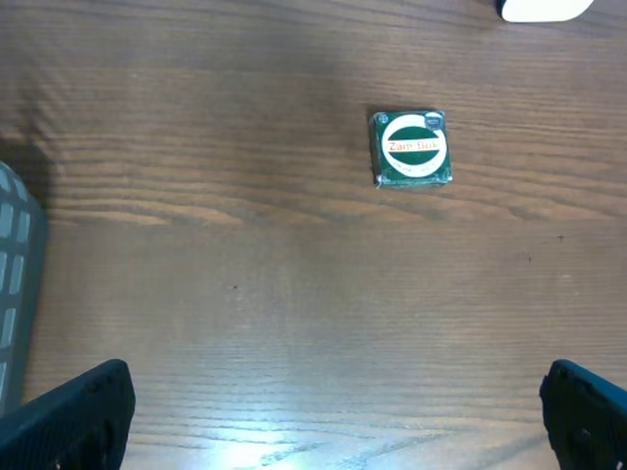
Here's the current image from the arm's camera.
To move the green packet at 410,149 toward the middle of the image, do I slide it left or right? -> left
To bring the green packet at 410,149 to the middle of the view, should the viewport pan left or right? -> right
